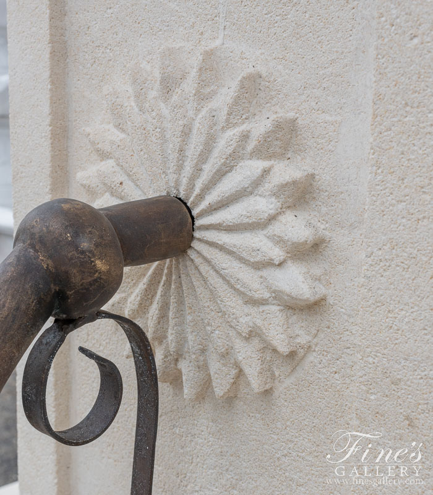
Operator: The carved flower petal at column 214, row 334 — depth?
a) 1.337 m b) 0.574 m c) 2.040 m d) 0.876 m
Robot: b)
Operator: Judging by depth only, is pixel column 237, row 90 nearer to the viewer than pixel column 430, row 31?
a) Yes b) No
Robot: b)
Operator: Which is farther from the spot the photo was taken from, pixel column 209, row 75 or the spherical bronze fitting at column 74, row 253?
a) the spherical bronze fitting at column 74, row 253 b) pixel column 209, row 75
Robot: b)
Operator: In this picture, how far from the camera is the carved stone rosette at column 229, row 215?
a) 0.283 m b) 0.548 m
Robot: b)
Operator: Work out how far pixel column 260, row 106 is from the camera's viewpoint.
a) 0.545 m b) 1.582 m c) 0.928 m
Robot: a)
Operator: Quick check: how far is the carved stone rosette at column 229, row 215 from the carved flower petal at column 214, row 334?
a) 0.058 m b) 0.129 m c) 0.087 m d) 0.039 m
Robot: c)
